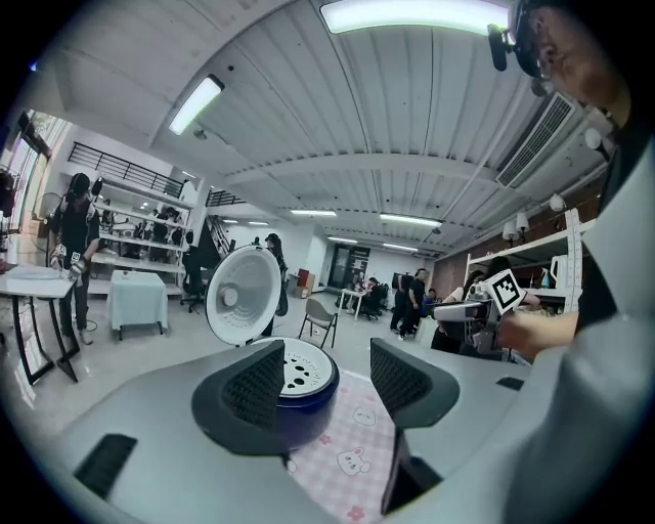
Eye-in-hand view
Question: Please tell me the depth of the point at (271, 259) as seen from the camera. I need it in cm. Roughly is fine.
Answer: It's 45 cm away.

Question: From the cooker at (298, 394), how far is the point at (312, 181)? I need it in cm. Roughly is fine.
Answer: 333 cm

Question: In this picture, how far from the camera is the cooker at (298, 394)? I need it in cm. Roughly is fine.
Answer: That's 25 cm.

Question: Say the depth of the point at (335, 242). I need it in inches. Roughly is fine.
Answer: 213 in.

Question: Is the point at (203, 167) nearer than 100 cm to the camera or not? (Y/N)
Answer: N

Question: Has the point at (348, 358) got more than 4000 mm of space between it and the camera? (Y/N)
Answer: N

